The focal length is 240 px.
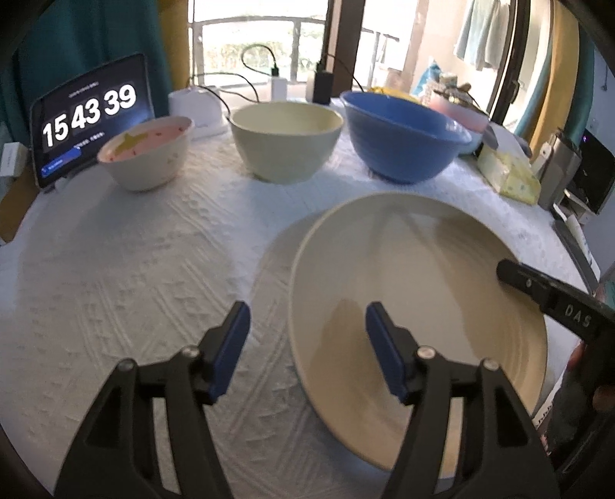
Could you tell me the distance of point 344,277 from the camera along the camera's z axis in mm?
145

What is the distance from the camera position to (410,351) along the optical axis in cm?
7.6

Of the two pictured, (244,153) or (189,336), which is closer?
(189,336)

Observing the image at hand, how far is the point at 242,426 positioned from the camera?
0.315 feet

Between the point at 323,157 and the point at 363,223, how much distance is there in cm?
9.1

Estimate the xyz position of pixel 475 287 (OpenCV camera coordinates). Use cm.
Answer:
(13.8, 3.2, 15.3)

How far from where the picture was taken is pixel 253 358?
4.89 inches

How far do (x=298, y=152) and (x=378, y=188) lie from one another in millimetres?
103

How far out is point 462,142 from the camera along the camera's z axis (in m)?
0.177

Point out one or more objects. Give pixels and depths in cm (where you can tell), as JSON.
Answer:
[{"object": "white tablecloth", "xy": [134, 269], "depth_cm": 14.9}, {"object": "tablet", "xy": [90, 119]}]

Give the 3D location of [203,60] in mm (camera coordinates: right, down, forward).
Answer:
(-766, -1404, 1212)

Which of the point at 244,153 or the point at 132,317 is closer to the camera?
the point at 132,317

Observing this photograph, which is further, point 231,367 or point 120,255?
point 120,255

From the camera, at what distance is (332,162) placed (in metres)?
0.276

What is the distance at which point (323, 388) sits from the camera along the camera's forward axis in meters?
0.096

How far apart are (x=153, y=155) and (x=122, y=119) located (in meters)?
0.211

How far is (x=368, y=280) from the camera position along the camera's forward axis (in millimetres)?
152

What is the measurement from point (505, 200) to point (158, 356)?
46.4cm
